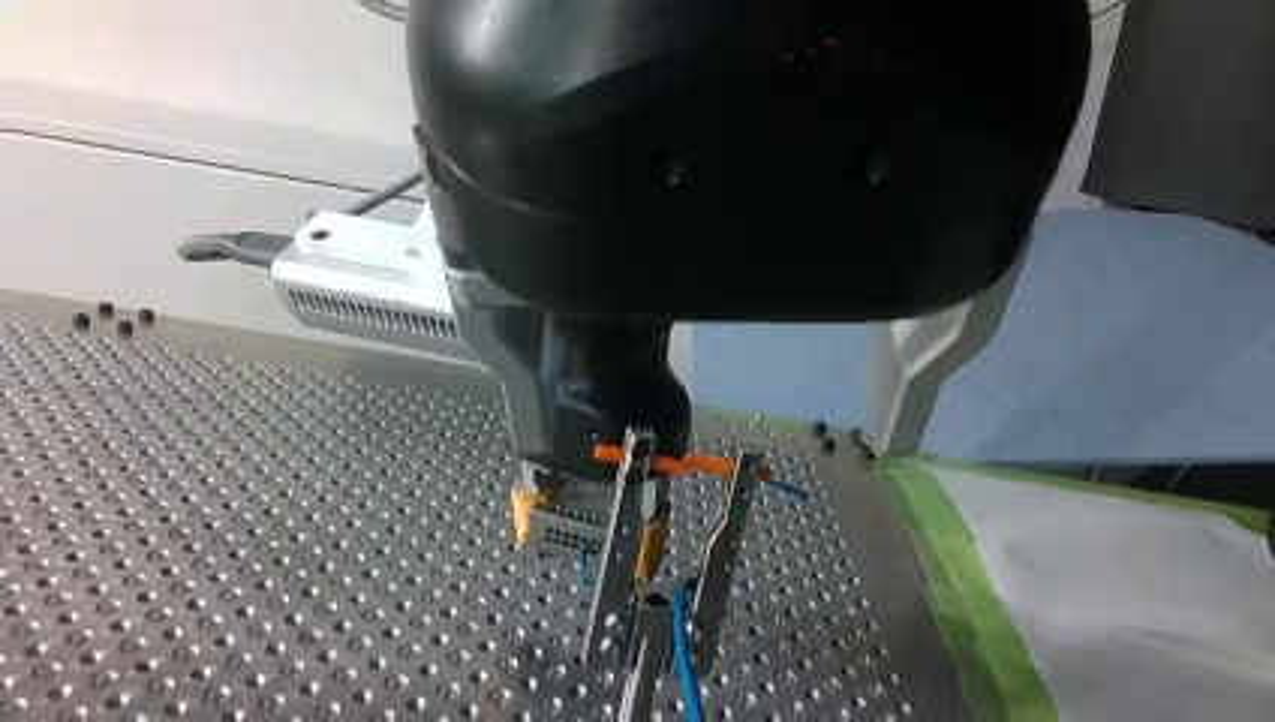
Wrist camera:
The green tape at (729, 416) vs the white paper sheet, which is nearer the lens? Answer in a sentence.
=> Checking the green tape at (729, 416) against the white paper sheet, the one with less depth is the white paper sheet.
